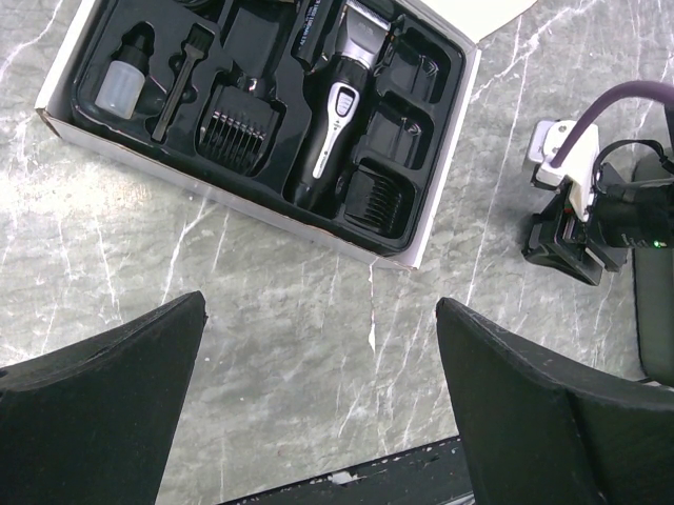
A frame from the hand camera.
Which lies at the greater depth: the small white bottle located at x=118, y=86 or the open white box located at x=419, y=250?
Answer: It would be the open white box.
